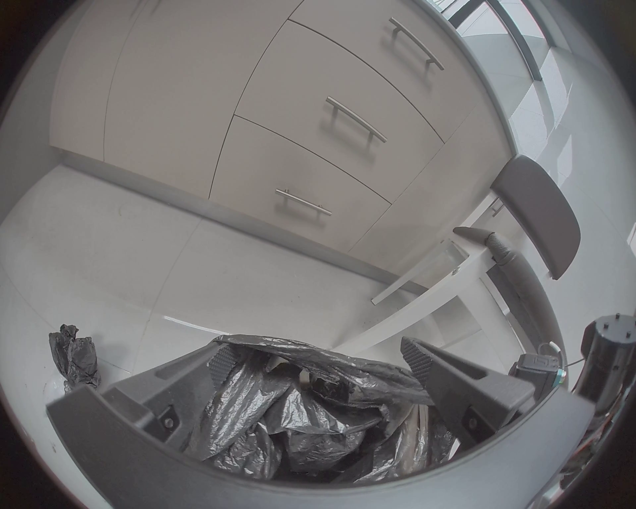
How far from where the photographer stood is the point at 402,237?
1.827 ft

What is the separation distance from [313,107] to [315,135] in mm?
57

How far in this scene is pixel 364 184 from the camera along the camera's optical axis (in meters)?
0.412

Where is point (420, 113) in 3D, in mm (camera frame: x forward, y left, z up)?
(282, -234, 322)

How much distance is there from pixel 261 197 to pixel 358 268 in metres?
0.491

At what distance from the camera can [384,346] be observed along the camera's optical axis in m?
0.544

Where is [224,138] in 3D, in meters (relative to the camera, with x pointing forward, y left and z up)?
(0.296, 0.200, 0.251)

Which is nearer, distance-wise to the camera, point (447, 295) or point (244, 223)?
point (447, 295)

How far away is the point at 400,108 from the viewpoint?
10.90 inches

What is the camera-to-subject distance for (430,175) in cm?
39.4

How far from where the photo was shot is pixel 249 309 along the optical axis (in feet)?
1.276

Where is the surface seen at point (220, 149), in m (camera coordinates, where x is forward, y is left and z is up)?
(0.311, 0.215, 0.233)

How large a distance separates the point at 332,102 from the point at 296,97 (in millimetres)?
72

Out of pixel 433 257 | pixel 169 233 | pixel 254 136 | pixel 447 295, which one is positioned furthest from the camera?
pixel 433 257

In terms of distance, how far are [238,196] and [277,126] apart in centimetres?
19.4

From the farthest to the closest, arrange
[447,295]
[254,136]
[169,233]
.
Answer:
1. [169,233]
2. [254,136]
3. [447,295]

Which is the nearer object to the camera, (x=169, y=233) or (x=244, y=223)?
(x=169, y=233)

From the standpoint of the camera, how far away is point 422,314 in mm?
226

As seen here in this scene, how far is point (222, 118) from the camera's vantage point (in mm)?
265

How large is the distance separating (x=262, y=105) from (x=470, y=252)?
45.0 centimetres

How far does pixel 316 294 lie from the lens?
54.3 cm

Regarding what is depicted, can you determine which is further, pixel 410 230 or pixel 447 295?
pixel 410 230

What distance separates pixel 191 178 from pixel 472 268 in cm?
57.8
